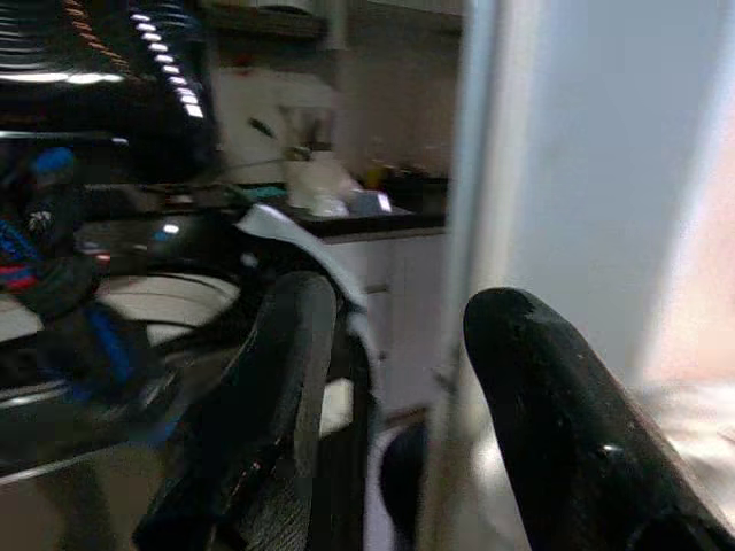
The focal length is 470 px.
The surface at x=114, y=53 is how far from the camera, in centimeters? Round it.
53 centimeters

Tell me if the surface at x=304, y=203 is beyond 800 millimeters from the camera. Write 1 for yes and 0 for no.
1

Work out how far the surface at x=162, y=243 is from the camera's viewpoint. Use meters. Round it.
0.64 meters

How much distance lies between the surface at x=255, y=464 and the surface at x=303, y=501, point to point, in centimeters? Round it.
2 centimeters

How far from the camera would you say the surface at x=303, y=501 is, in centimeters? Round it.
7 centimeters

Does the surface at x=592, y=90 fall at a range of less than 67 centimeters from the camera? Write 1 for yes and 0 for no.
1

